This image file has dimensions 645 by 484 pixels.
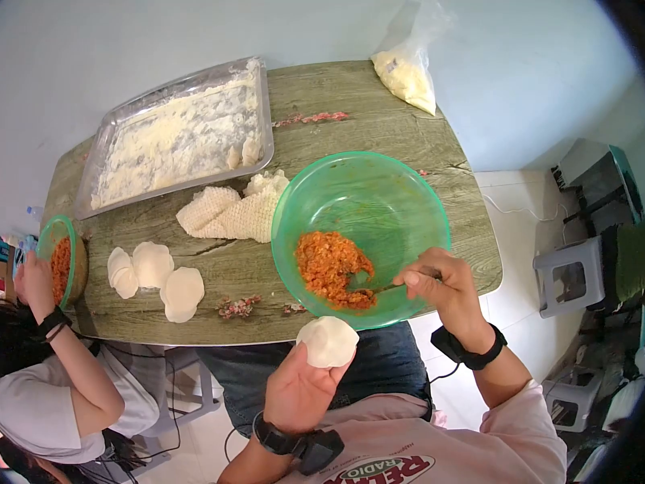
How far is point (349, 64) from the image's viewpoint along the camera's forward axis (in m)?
0.497

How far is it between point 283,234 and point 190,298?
190 millimetres

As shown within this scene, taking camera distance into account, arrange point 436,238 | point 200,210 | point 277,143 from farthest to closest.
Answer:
point 277,143, point 200,210, point 436,238

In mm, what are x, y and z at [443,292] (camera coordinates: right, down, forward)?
(124, 51, 229)

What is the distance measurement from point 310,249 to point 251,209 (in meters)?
0.103

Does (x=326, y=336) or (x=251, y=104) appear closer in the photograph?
(x=326, y=336)

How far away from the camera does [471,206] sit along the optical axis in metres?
0.403

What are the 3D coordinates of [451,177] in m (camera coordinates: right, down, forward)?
(0.250, -0.119, 0.417)

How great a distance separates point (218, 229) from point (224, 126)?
23.6 centimetres

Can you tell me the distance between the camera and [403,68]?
0.418 m

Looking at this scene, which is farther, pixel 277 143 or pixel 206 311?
pixel 277 143

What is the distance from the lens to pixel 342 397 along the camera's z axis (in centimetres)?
36.4

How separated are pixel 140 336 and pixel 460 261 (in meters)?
0.493

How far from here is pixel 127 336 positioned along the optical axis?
1.059ft

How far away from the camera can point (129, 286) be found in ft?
1.137

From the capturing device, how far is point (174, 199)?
40.1 centimetres

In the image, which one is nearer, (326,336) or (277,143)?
(326,336)

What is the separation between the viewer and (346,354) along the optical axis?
0.270 metres

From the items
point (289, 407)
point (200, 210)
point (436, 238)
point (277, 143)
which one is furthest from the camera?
point (277, 143)

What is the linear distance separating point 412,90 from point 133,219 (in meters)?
0.643

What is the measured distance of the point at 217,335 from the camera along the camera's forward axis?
33.8 centimetres

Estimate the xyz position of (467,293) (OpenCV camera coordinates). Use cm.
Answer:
(15.0, 5.4, 22.0)

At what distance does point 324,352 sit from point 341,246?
0.466ft
